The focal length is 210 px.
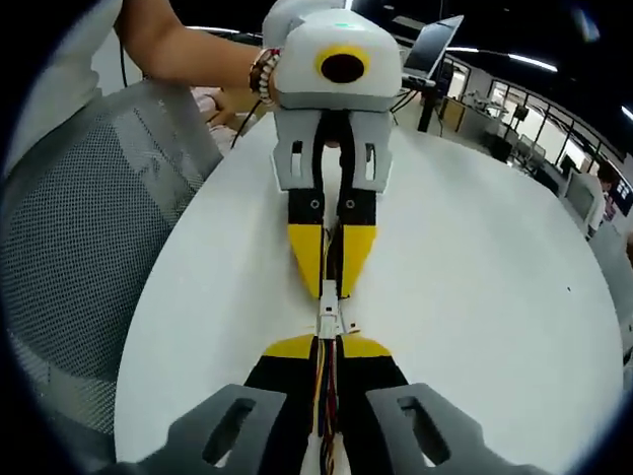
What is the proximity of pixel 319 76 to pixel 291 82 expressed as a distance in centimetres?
1.8

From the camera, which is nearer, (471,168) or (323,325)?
(323,325)

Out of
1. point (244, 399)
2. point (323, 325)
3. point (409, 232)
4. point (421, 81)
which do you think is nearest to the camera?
point (244, 399)

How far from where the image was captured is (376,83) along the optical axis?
0.100 metres

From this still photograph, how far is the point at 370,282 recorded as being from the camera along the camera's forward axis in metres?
0.169

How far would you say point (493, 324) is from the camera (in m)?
0.139

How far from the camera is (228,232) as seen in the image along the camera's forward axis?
0.633ft

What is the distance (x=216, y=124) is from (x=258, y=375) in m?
1.133

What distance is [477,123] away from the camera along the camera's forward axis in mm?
3167

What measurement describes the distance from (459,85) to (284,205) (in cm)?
635.9

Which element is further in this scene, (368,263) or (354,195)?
(368,263)

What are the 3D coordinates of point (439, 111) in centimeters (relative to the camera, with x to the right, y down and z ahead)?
(293.5, -307.4, 388.3)

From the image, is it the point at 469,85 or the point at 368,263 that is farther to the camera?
the point at 469,85

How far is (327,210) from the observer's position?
8.84 inches

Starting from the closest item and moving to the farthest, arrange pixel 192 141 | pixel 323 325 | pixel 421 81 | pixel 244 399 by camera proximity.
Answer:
1. pixel 244 399
2. pixel 323 325
3. pixel 192 141
4. pixel 421 81

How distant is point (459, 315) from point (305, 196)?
0.161 meters

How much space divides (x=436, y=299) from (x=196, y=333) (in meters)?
0.194

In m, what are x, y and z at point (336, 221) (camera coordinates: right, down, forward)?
(0.020, -0.016, 0.214)

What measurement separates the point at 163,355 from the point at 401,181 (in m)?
0.335

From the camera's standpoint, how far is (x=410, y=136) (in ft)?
1.483

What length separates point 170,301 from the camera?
5.46 inches

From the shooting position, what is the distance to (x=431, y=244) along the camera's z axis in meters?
0.204

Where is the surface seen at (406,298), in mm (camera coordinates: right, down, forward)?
(73, 50, 159)
